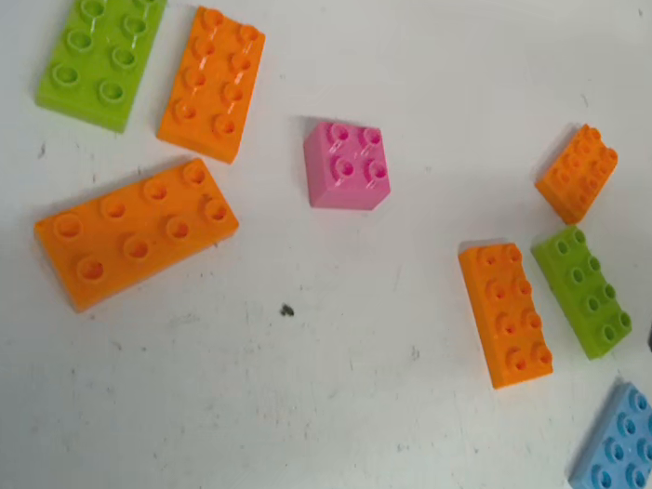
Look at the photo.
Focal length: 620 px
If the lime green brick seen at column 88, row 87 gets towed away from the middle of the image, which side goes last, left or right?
Right.
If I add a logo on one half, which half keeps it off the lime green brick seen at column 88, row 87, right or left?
Right.
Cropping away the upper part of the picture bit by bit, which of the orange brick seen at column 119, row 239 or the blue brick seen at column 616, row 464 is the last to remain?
The blue brick.
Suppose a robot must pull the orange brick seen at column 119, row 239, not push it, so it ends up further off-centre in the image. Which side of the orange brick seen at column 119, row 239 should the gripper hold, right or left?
Left.
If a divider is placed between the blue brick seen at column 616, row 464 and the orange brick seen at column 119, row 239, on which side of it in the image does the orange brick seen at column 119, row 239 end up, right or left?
Left.
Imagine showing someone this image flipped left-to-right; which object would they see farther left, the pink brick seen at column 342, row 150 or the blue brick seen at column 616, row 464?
The blue brick.
